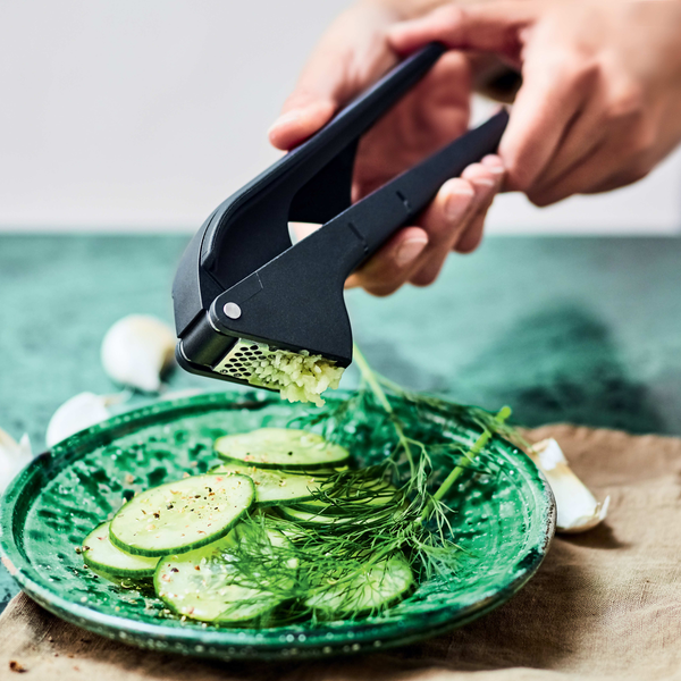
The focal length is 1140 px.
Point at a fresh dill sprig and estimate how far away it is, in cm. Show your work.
Pixel: (368, 503)
Edge pixels: (275, 598), (463, 405)
Size in the image = sqrt((463 - 275)^2 + (598 - 405)^2) = 269 px
Real size: about 9.2 cm
Depth = focal length * real size / size in the image = 1140 * 9.2 / 269 = 39.0 cm
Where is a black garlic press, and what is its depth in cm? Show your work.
Pixel: (312, 271)
Edge pixels: (186, 367), (442, 47)
Size in the image = sqrt((442 - 186)^2 + (367 - 47)^2) = 410 px
Real size: about 14.1 cm
Depth = focal length * real size / size in the image = 1140 * 14.1 / 410 = 39.2 cm
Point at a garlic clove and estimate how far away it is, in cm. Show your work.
Pixel: (568, 490)
Edge pixels: (539, 442), (590, 528)
Size in the image = sqrt((590 - 539)^2 + (528 - 442)^2) = 100 px
Real size: about 3.7 cm
Depth = focal length * real size / size in the image = 1140 * 3.7 / 100 = 42.2 cm
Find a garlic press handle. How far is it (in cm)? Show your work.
Pixel: (418, 186)
Edge pixels: (347, 272), (506, 118)
Size in the image = sqrt((506 - 347)^2 + (272 - 118)^2) = 221 px
Real size: about 8.7 cm
Depth = focal length * real size / size in the image = 1140 * 8.7 / 221 = 44.9 cm
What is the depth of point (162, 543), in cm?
35.8
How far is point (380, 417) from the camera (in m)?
0.46
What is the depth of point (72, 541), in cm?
38.2
